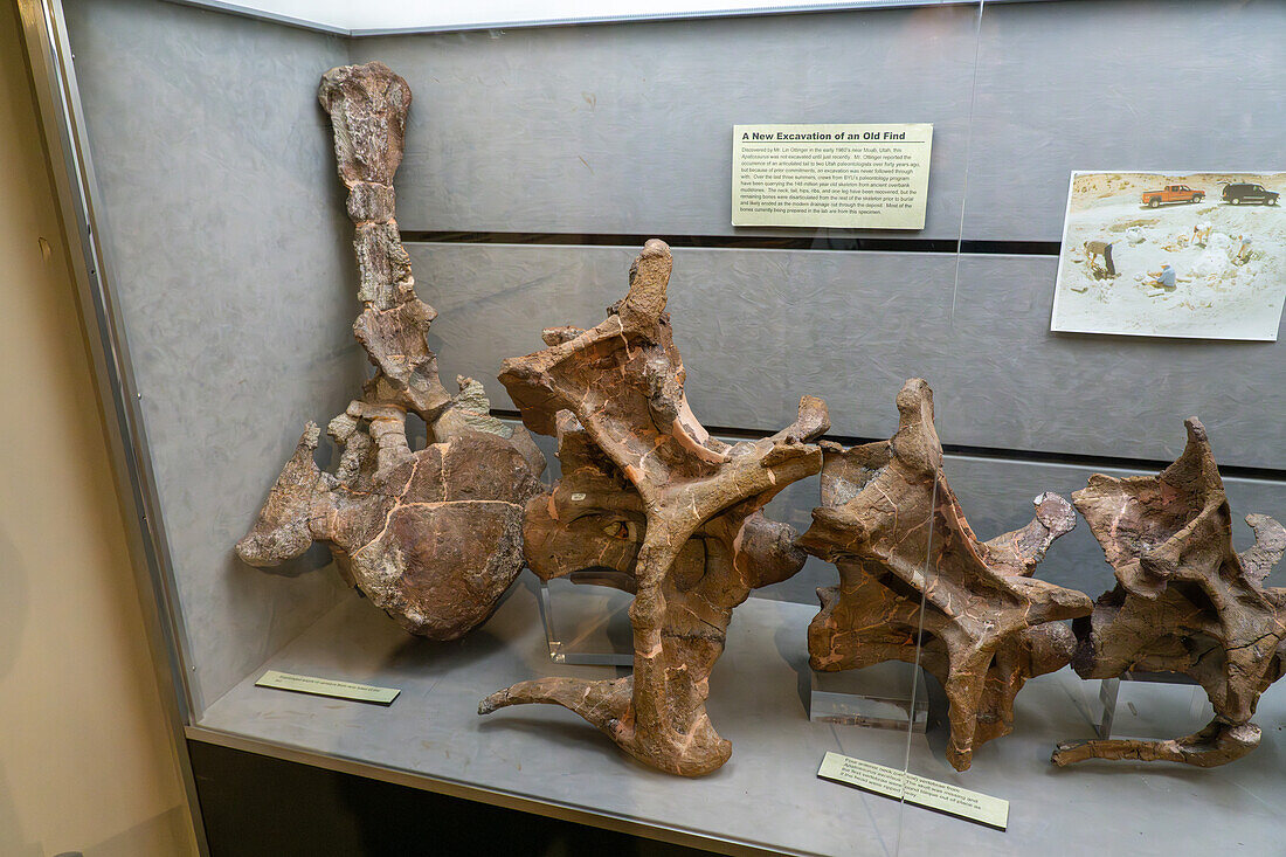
- How long is the tan fossil specimen at x=380, y=481 from one end to the other? A rough figure will do. Tell me briefly.
- 0.9 meters.
- the tan fossil specimen at x=380, y=481 or the green-edged label card at x=914, y=789 nearer to camera
Tell me briefly.
- The green-edged label card is the nearer one.
